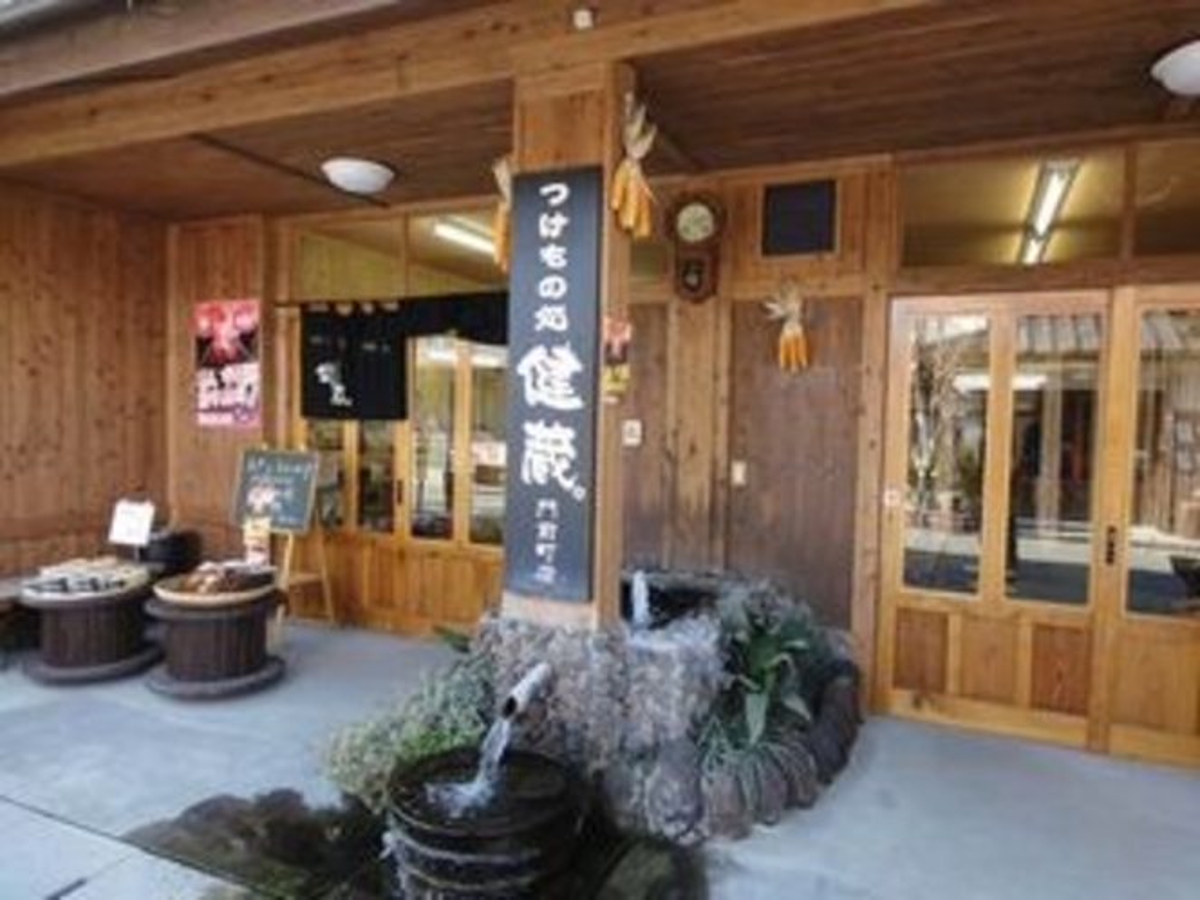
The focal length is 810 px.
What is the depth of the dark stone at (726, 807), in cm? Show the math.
Edges: (723, 767), (731, 839)
Real size ≈ 29.0 cm
Apparent size = √((731 − 723)² + (839 − 767)²) = 72 px
Depth = focal length × real size ÷ apparent size = 810 × 29.0 ÷ 72 = 326.2 cm
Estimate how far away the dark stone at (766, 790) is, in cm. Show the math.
Edges: (766, 748), (766, 823)
Real size ≈ 31.7 cm
Apparent size = 823 − 748 = 75 px
Depth = focal length × real size ÷ apparent size = 810 × 31.7 ÷ 75 = 342.4 cm
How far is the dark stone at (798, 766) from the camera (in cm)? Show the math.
Edges: (793, 735), (806, 806)
Real size ≈ 31.3 cm
Apparent size = √((806 − 793)² + (806 − 735)²) = 72 px
Depth = focal length × real size ÷ apparent size = 810 × 31.3 ÷ 72 = 352.1 cm
